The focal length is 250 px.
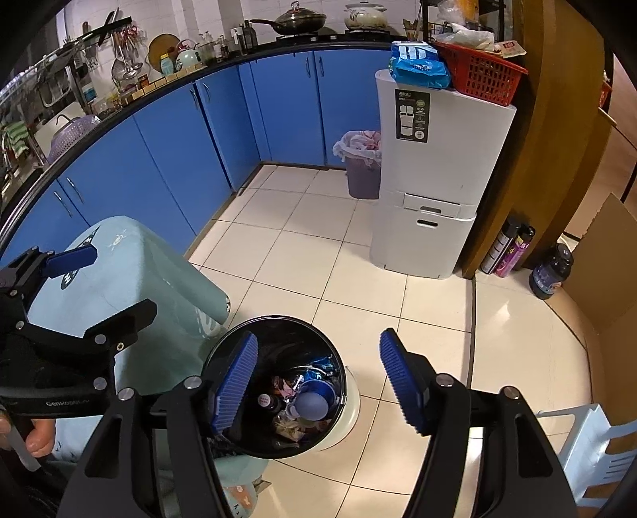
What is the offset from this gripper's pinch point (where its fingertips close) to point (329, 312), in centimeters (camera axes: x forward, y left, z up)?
(74.6, -4.2, -11.7)

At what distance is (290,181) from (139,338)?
1.32 m

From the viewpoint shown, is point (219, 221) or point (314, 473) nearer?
point (314, 473)

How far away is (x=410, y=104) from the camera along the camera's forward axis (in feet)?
1.40

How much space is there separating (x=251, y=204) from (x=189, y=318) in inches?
41.35

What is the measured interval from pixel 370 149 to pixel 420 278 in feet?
2.09

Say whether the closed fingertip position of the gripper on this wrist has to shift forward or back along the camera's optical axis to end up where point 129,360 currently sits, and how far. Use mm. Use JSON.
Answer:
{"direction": "forward", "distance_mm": 76}

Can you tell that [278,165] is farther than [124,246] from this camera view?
Yes

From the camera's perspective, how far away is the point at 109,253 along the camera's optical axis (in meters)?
0.31

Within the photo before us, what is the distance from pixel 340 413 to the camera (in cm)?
27.7

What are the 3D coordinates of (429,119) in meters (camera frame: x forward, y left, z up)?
(0.442, -0.257, 0.347)

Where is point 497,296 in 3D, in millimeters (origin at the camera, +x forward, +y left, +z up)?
(773, -709, -103)

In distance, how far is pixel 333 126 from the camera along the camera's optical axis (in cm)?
116.0

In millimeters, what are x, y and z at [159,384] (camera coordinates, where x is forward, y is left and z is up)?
(254, 216, -155)

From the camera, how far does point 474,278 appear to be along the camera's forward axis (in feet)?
2.78

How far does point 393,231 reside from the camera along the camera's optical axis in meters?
0.80

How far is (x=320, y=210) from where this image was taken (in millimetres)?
1205

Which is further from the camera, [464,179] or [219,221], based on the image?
[219,221]

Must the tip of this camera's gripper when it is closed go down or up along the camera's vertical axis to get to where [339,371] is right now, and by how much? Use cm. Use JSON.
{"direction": "down", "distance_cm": 10.1}

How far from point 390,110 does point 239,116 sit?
3.446 ft

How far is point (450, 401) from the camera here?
60 mm

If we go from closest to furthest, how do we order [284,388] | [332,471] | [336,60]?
[284,388] < [332,471] < [336,60]

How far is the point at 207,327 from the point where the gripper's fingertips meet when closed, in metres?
0.36

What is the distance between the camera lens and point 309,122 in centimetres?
117.7

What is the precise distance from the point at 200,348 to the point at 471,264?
93.0 cm

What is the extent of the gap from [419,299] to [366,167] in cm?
64.3

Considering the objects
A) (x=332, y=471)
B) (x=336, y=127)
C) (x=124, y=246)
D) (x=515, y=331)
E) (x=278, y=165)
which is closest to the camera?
(x=124, y=246)
